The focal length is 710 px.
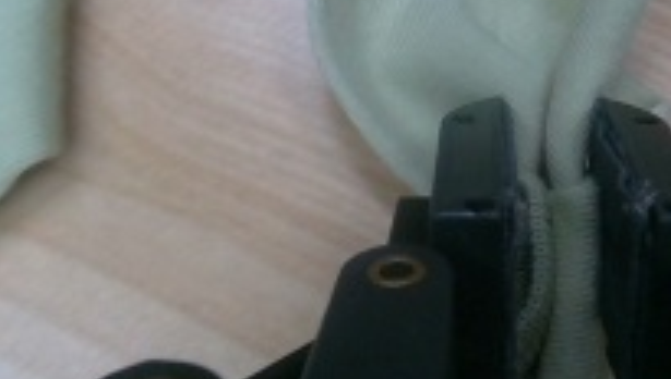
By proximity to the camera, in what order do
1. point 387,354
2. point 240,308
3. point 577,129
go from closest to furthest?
point 387,354, point 577,129, point 240,308

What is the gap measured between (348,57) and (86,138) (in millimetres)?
49

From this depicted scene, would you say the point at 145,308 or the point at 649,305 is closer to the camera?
the point at 649,305

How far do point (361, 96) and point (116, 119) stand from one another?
46 millimetres

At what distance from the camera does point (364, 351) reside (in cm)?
6.3

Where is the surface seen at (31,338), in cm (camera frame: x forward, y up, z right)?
(11.6, -2.1, -4.3)

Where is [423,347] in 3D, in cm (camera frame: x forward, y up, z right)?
(6.2, -1.4, 0.8)

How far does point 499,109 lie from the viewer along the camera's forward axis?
0.090 meters

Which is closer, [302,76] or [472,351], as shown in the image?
[472,351]

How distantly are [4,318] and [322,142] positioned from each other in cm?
5.2

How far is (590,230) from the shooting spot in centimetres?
8.7

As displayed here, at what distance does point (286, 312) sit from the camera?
0.112 meters

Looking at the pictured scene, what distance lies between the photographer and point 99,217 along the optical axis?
119mm

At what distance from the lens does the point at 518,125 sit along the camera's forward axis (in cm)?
9.4

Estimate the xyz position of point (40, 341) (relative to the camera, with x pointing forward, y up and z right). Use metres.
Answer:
(0.116, -0.022, -0.042)

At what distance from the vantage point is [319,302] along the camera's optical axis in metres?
0.111

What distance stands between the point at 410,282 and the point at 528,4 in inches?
2.04

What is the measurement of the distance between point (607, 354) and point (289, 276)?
5.0cm

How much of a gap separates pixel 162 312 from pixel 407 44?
0.054m

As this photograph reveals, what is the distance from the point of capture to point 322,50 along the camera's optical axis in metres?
0.103

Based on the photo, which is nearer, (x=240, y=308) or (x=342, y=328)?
(x=342, y=328)

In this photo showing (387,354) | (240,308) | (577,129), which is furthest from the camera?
(240,308)

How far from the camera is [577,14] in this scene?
98 millimetres
